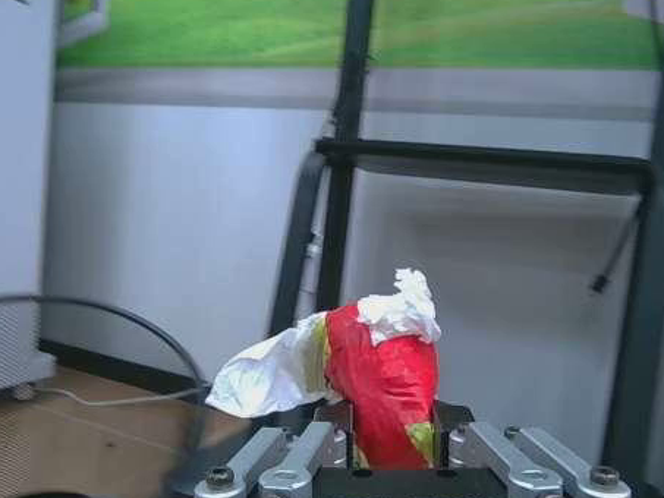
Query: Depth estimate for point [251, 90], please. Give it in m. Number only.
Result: 1.284
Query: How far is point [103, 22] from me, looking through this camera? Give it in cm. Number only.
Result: 146.3
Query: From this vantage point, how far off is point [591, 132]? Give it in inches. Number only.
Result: 38.8
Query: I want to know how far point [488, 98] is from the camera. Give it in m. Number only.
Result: 1.062
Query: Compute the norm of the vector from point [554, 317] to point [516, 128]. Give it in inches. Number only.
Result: 13.8
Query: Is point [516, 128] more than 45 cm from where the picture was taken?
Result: Yes.
